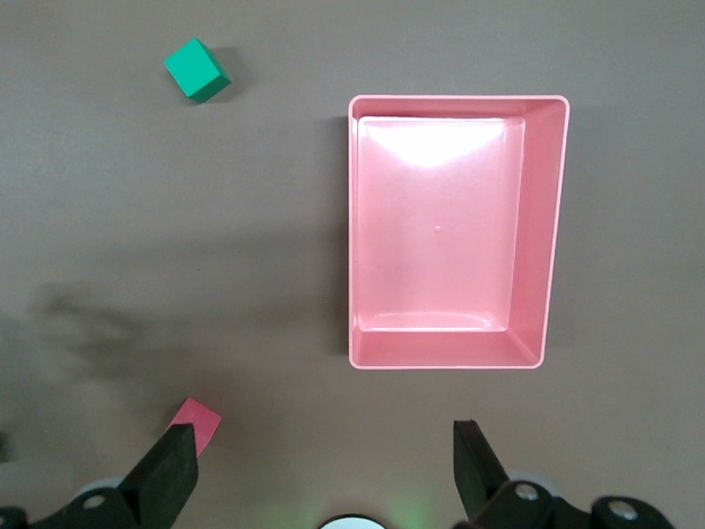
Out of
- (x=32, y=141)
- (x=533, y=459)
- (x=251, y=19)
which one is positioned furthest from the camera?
(x=533, y=459)

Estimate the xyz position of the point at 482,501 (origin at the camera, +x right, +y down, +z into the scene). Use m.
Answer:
(0.034, 0.063, 0.114)

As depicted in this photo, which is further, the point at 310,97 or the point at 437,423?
the point at 437,423

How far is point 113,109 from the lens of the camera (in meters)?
0.571

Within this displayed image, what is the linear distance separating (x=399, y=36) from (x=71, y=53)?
0.418 metres

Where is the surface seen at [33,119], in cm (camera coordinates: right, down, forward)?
(-42.2, -19.2, 57.5)

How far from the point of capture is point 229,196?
59.6cm

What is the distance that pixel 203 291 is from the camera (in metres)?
0.628

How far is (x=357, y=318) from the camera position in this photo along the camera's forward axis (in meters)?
0.630

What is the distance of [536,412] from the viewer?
2.186ft

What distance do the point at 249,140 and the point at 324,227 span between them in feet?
0.499

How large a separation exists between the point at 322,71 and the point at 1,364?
0.641 meters

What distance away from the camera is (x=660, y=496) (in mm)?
699

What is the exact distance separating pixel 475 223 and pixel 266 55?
35.0cm

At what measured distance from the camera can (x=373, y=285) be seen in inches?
24.55

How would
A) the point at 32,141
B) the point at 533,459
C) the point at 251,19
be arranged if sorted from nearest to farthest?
the point at 251,19 → the point at 32,141 → the point at 533,459

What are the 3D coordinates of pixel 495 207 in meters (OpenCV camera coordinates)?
(0.195, -0.078, 0.595)

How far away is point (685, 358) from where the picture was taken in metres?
0.643

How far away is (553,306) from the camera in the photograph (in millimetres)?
627

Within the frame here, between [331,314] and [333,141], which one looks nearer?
[333,141]

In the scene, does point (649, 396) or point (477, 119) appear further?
point (649, 396)

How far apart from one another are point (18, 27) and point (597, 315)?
863mm

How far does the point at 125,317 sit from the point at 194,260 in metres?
0.139
